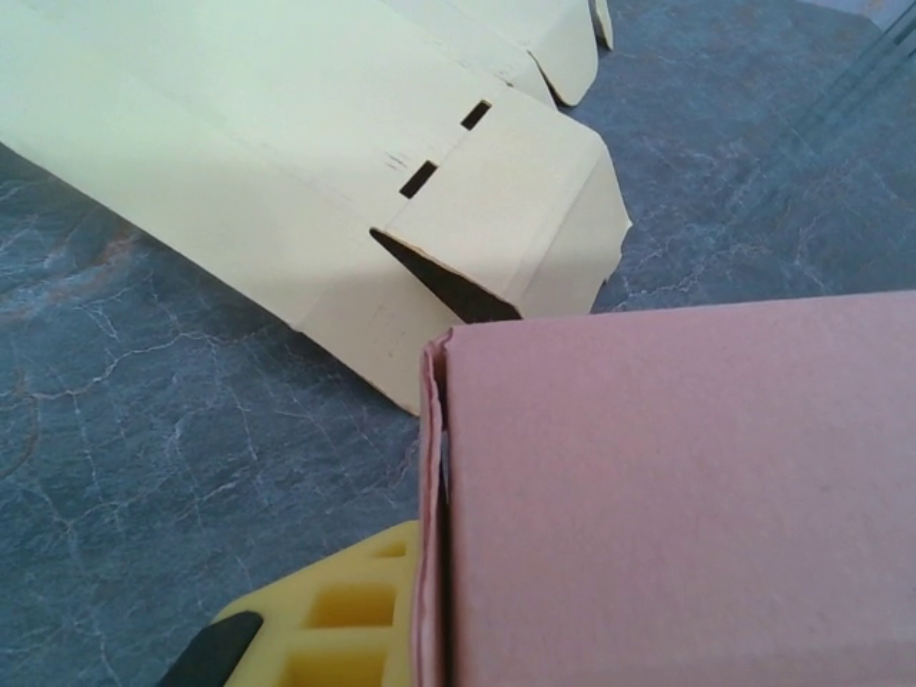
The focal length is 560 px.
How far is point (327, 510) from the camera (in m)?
0.147
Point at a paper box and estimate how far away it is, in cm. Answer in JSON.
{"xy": [317, 149], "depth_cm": 17.4}
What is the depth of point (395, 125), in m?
0.190
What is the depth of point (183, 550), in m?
0.132
